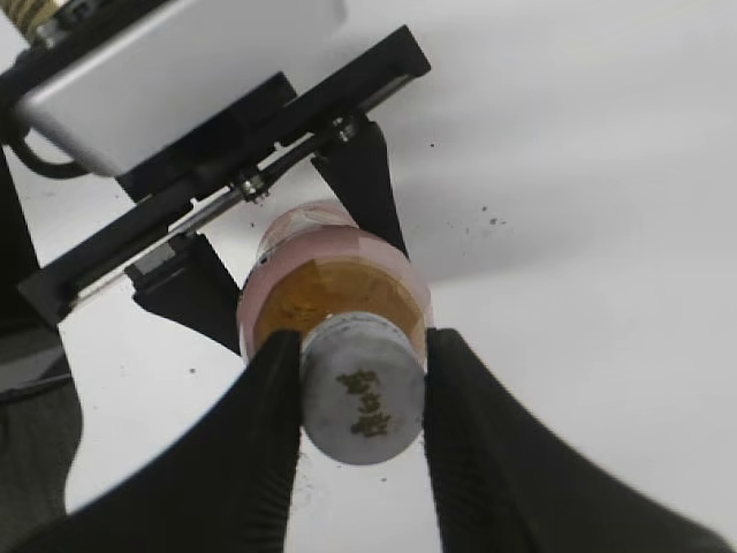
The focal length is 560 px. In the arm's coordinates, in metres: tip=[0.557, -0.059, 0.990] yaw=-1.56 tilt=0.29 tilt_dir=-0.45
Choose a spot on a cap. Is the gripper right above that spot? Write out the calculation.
Cap: pixel (363, 404)
Spot straight below the gripper: (366, 373)
Error right in the image: about -0.001 m
Error up in the image: about -0.006 m
Image right, in the arm's axes = (cos(yaw), sin(yaw)) = (cos(-1.56), sin(-1.56)) = (0.011, -1.000)
Image up, in the arm's axes = (-sin(yaw), cos(yaw)) = (1.000, 0.011)
Move = error right * image right + error up * image up = -0.001 * (0.011, -1.000) + (-0.006) * (1.000, 0.011) = (-0.006, 0.001) m
New position = tip + move = (0.557, -0.059) + (-0.006, 0.001) = (0.551, -0.058) m
Distance to move = sqrt((-0.006)^2 + 0.001^2) = 0.006 m
Lined up (within 0.02 m)? 0.006 < 0.02, so yes
